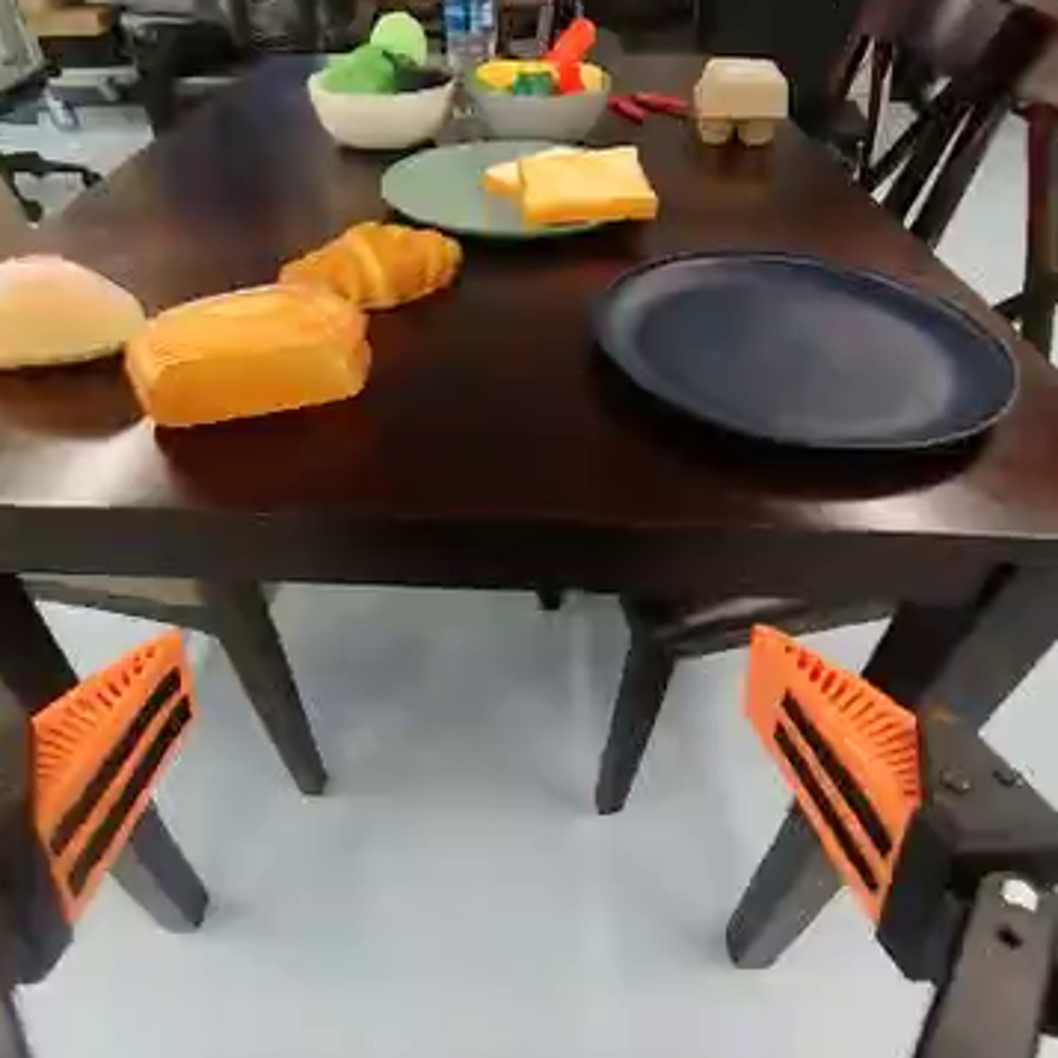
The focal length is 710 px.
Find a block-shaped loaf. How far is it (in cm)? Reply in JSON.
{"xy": [250, 357], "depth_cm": 37.8}
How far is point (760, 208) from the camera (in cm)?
67.0
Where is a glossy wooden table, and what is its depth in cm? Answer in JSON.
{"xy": [472, 463], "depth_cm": 37.6}
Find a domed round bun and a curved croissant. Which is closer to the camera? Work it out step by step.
Domed round bun: at (42, 309), depth: about 41.8 cm
Curved croissant: at (374, 265), depth: about 49.6 cm
Compare the depths: 41.8 < 49.6
Closer: domed round bun
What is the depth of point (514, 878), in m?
0.866
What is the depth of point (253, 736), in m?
1.001
